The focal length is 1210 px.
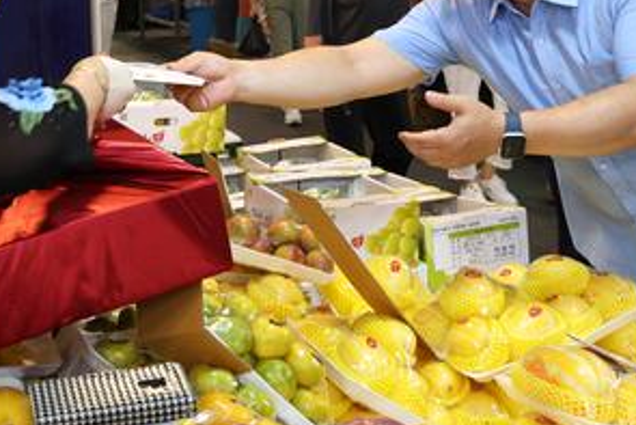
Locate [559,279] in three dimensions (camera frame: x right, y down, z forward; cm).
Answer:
(46, 13, 235)

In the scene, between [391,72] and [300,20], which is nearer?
[391,72]

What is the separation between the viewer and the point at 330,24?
21.4 feet

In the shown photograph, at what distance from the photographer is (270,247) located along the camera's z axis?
10.6 ft

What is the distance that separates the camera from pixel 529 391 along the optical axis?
199 cm

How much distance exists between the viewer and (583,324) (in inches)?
88.5

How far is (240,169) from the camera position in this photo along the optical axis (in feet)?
14.6

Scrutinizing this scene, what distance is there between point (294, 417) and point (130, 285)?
1.10ft

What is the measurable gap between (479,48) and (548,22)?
9.1 inches

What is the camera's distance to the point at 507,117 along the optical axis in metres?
2.26

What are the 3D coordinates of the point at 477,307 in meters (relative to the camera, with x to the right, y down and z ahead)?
(0.30, 0.18, 2.31)

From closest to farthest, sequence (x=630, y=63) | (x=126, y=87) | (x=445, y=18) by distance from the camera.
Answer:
1. (x=126, y=87)
2. (x=630, y=63)
3. (x=445, y=18)

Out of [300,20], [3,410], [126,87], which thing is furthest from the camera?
[300,20]

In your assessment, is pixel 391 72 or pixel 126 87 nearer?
pixel 126 87

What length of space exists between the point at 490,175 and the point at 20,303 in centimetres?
493

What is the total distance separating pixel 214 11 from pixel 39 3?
27.0 feet

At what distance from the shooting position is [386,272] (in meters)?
2.53

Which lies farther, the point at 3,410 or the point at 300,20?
the point at 300,20

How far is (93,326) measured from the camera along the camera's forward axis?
2.28m

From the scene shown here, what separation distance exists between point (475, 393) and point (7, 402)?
0.94 m

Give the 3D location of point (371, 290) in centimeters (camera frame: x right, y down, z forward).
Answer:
(10, 15, 236)

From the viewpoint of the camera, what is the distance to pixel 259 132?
9564 millimetres

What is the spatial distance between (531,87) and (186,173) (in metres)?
1.06
